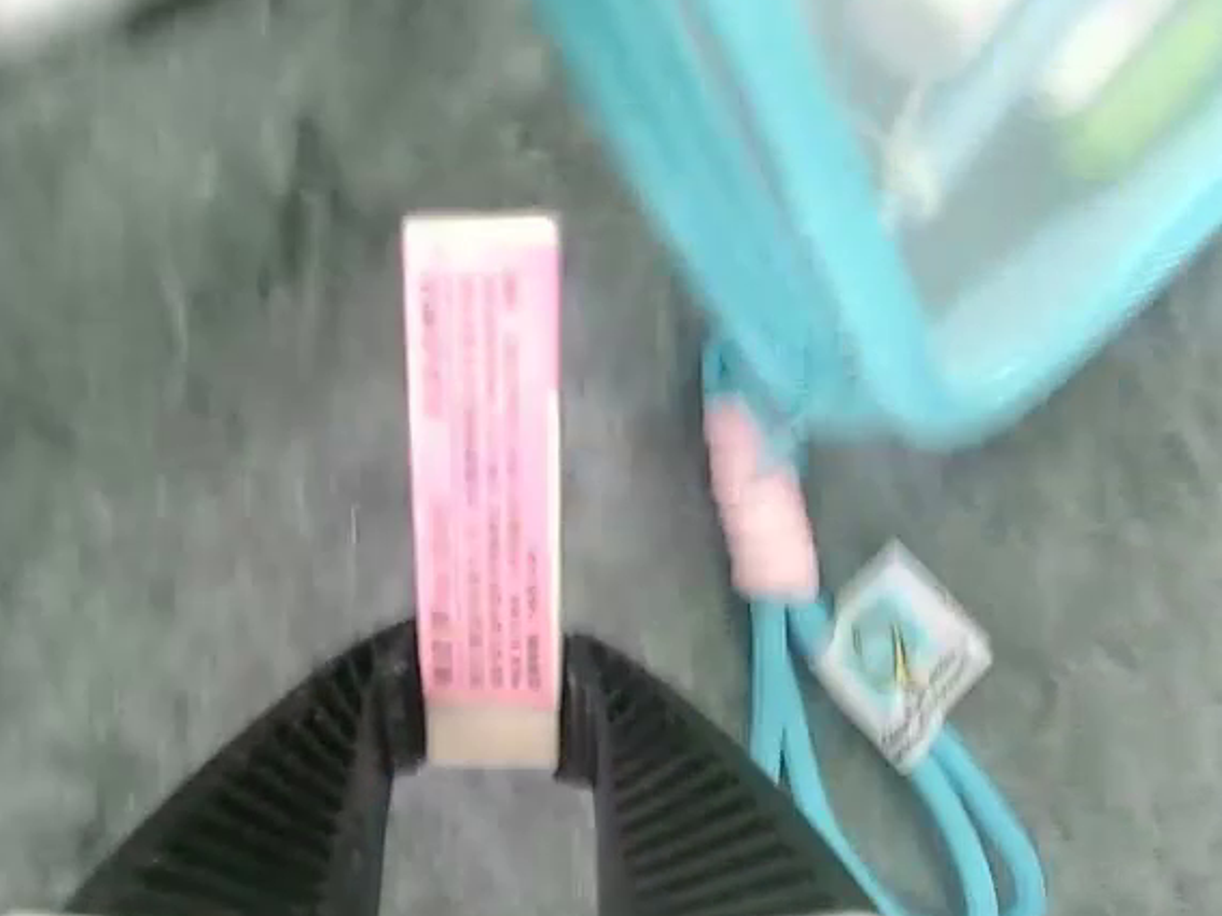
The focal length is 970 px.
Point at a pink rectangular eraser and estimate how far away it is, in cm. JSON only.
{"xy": [481, 274], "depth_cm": 8.9}
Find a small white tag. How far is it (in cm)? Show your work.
Location: (904, 654)
Edge pixels: (845, 710), (953, 602)
Size in the image = √((953 - 845)² + (710 - 602)²) = 153 px
Real size ≈ 3.0 cm
Depth = focal length · real size / size in the image = 970 · 3.0 / 153 = 19.0 cm
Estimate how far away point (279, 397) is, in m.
0.172
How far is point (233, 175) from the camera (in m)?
0.163
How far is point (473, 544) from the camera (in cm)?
10.1
